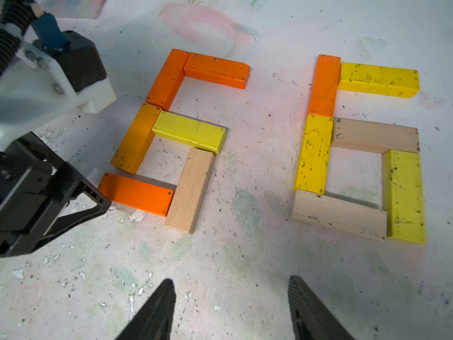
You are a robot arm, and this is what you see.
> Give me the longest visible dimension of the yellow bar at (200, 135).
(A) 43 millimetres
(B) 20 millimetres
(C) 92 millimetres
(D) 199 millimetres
C
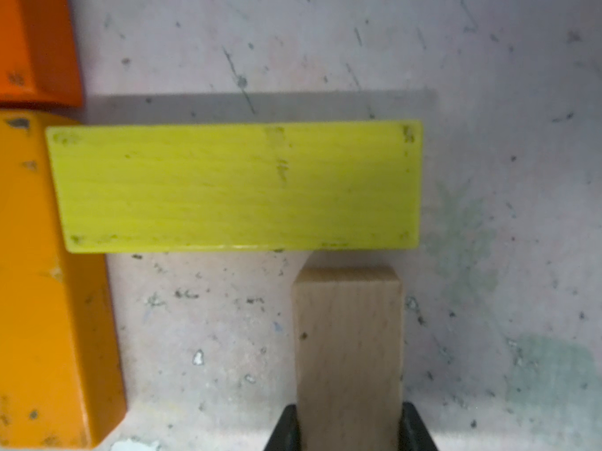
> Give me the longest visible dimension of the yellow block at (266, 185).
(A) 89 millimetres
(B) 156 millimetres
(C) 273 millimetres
A
